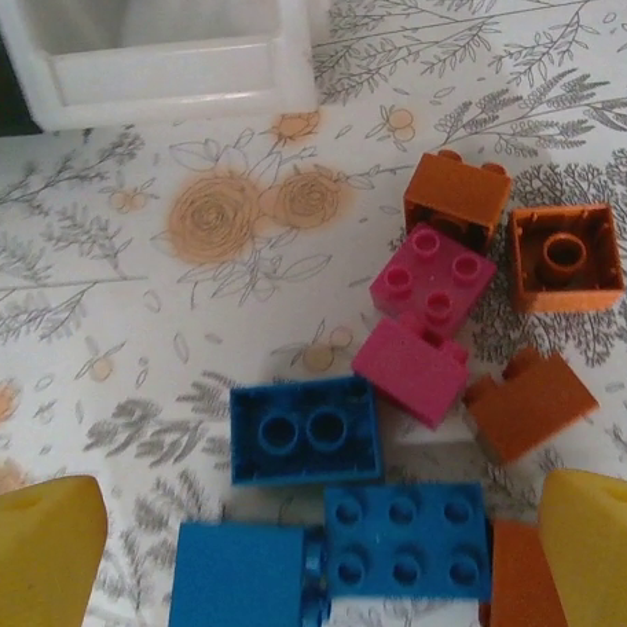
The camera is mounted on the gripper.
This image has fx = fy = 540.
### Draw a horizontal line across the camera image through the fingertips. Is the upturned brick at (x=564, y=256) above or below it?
above

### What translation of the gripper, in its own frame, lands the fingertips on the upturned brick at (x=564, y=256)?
85 millimeters to the right; 7 millimeters up; 102 millimeters forward

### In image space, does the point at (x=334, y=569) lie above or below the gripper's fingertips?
below

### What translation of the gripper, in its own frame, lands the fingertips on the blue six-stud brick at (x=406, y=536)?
26 millimeters to the right; 58 millimeters down; 42 millimeters forward

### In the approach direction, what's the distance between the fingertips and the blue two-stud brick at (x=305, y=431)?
71 millimeters

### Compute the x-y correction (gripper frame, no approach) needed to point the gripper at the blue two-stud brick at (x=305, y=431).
4 millimeters to the left; 43 millimeters down

